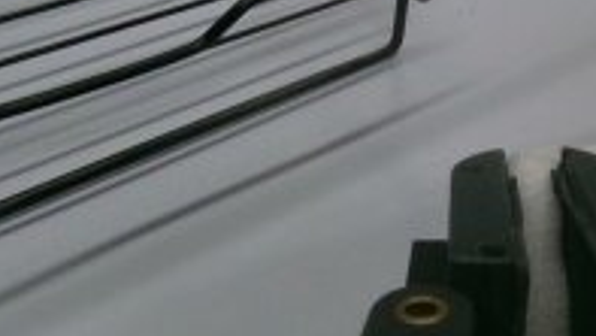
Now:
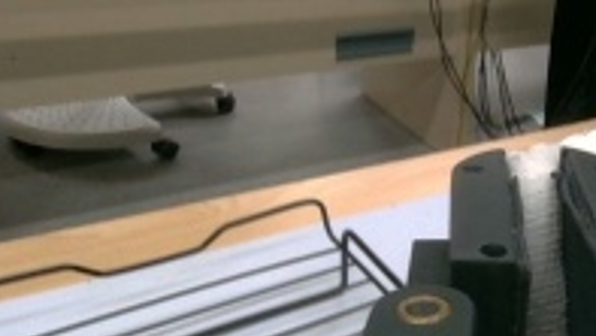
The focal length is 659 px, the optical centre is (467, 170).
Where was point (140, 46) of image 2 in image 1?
out of view
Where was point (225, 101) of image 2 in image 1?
out of view
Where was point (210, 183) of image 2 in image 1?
out of view
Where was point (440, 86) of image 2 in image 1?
out of view
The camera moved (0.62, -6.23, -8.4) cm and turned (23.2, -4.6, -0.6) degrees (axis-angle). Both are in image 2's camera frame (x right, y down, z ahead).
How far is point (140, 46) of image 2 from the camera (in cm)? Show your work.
Match in image 1: out of view, so can't triangulate
Depth by eye ≈ 132.4 cm
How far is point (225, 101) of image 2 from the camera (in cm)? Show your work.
Match in image 1: out of view, so can't triangulate
Depth by eye ≈ 205.1 cm
